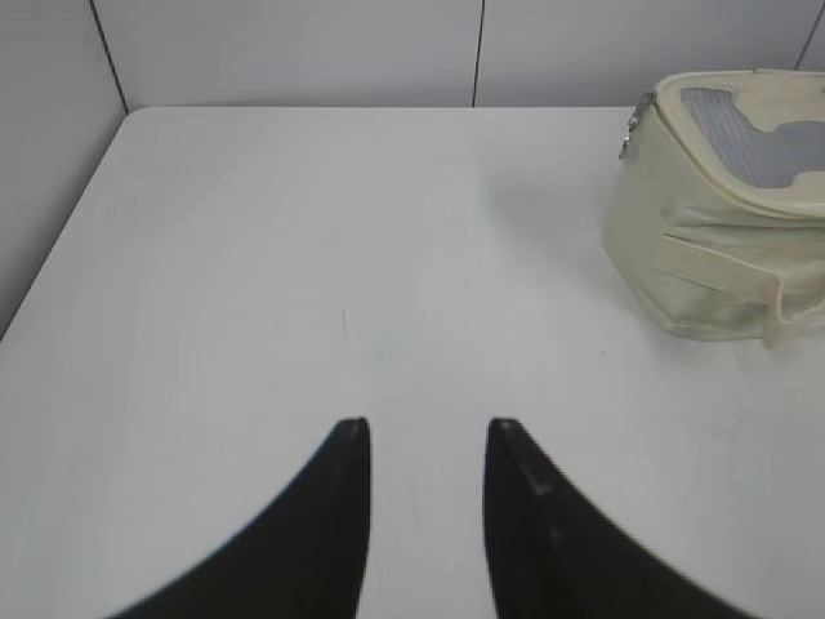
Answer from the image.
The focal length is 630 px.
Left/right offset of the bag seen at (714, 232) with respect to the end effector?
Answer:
It comes to 14.9 cm to the right.
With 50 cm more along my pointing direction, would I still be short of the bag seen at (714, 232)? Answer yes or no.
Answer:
no
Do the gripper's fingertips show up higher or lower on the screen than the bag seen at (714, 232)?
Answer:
The gripper's fingertips are lower in the photo.
